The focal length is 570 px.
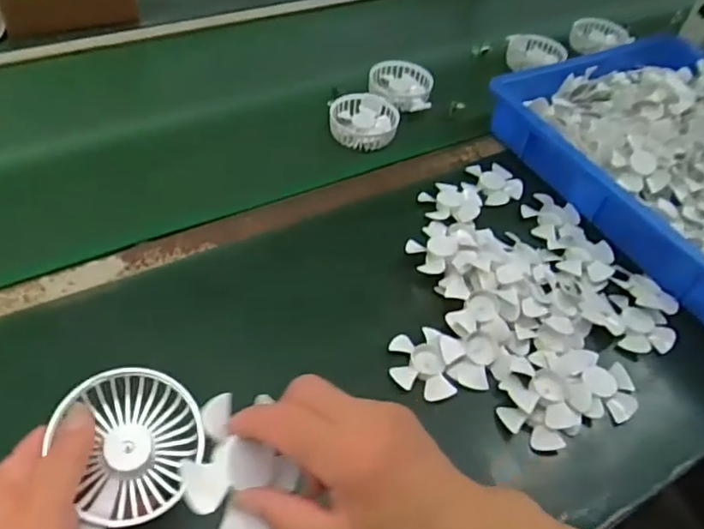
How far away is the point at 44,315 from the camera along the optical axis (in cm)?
51.4

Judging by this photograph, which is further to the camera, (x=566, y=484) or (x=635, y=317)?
(x=635, y=317)

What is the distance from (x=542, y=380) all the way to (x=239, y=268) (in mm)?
308

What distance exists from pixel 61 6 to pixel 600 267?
2.695 ft

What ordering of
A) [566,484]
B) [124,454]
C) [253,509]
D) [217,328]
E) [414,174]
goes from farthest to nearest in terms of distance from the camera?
[414,174] → [217,328] → [566,484] → [124,454] → [253,509]

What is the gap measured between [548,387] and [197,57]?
688 mm

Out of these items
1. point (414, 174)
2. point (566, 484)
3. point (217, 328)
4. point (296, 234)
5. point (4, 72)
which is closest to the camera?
point (566, 484)

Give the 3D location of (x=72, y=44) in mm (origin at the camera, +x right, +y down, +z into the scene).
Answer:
(-413, -325, 822)

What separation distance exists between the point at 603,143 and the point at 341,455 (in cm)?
60.0

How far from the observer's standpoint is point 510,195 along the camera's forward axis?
696 mm

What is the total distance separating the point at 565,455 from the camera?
0.50 m

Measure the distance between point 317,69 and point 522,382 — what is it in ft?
1.84

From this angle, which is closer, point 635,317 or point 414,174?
point 635,317

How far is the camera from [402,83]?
0.82 meters

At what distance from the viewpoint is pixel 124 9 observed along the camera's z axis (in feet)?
2.82

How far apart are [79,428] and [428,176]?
48.8 centimetres

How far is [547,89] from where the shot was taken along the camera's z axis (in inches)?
30.69

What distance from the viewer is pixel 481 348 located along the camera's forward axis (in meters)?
0.54

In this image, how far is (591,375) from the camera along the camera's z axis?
0.53 metres

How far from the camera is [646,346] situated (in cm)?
56.8

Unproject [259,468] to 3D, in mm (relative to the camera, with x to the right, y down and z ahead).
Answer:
(-50, 110, 308)

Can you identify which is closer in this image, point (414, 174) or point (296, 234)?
point (296, 234)

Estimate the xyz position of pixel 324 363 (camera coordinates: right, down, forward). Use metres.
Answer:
(-0.027, 0.093, 0.539)
